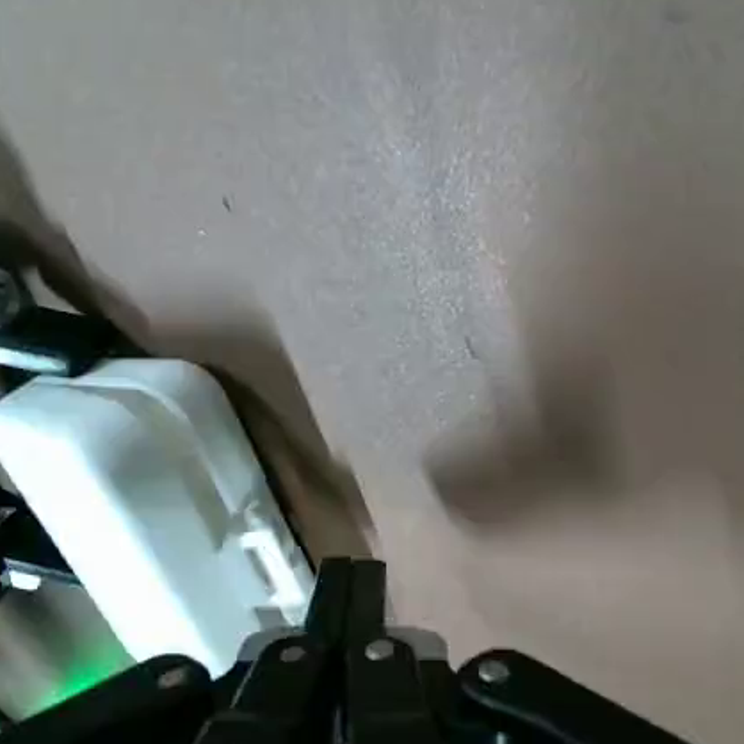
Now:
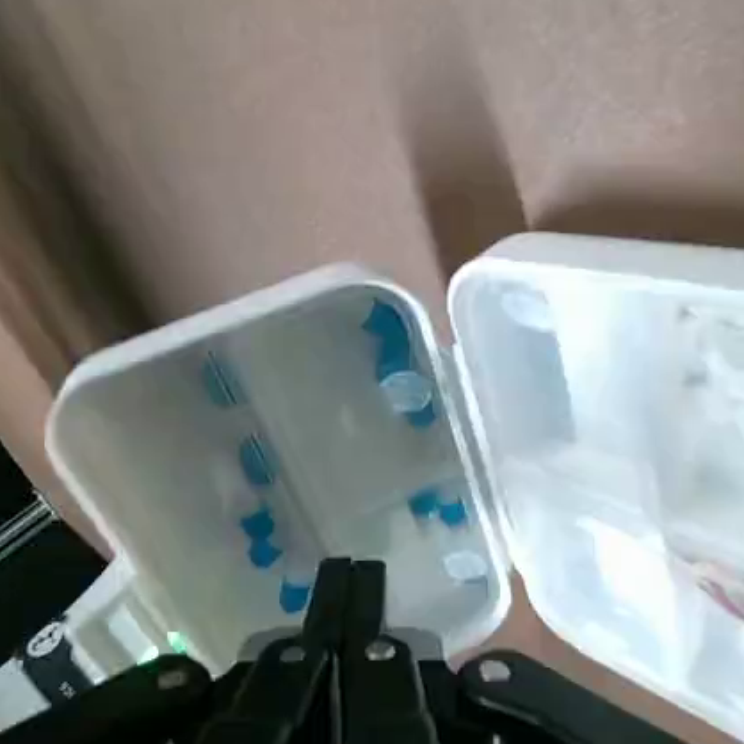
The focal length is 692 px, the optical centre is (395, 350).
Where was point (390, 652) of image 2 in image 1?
on the gripper
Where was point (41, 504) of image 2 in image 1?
out of view
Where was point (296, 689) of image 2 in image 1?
on the gripper
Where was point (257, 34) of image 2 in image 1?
out of view
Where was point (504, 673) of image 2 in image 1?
on the gripper
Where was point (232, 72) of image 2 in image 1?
out of view
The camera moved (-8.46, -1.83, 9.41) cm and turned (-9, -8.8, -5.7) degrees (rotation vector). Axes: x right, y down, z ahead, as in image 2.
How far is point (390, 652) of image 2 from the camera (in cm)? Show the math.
Same point in image 1: it moves with the camera, so can't triangulate
Estimated depth ≈ 10.7 cm
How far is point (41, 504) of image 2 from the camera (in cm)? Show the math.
Same point in image 1: out of view, so can't triangulate
Estimated depth ≈ 130.4 cm
